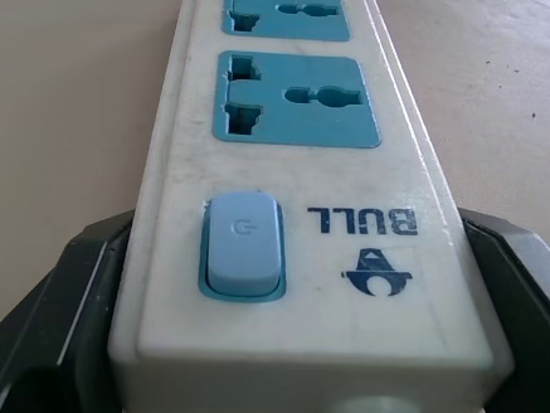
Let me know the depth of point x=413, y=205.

about 8.7 cm

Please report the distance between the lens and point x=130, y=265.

about 7.4 cm

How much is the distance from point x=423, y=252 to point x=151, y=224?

about 4.3 cm

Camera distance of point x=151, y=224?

about 8.0 cm

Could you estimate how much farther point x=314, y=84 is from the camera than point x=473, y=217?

about 2.3 cm

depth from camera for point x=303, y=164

about 9.2 cm

